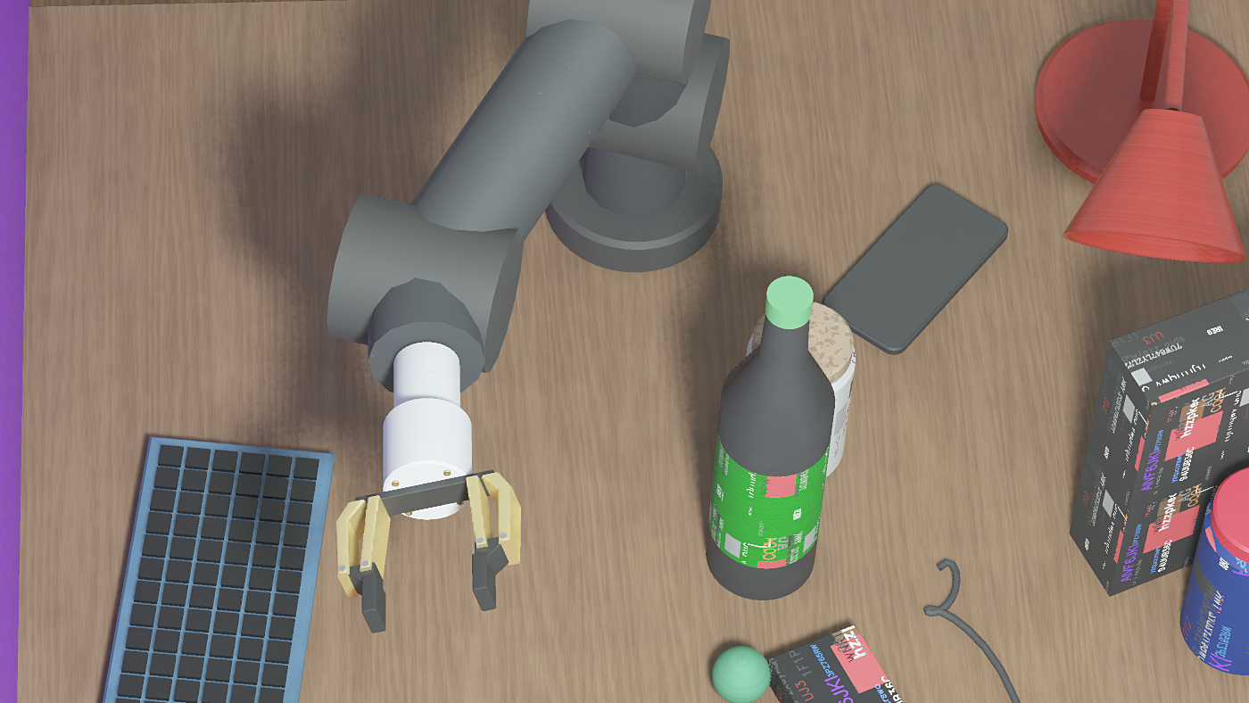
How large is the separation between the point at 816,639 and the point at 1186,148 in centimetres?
42.6

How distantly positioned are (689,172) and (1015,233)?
0.245m

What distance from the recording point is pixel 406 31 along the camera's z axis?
3.528 m

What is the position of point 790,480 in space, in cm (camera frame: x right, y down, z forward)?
(11.1, 8.6, 312.4)

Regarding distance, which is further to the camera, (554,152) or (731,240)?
(731,240)

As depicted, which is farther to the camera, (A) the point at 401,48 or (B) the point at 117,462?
(A) the point at 401,48

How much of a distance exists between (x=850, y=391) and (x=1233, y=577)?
0.301 metres

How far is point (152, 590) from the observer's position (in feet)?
10.511

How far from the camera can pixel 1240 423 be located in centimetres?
314.2

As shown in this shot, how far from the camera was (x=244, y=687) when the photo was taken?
124.43 inches

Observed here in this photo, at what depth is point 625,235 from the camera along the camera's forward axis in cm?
337.8

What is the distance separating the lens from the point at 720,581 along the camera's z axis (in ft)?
10.638

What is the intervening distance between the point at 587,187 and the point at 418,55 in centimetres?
20.3

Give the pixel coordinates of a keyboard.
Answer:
(220,574)

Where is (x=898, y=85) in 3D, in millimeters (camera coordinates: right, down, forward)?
(206, -199, 3516)

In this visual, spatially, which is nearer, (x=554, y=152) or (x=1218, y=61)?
(x=554, y=152)

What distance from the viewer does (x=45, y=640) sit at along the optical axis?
319.6 centimetres

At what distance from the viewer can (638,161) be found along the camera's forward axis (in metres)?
3.337
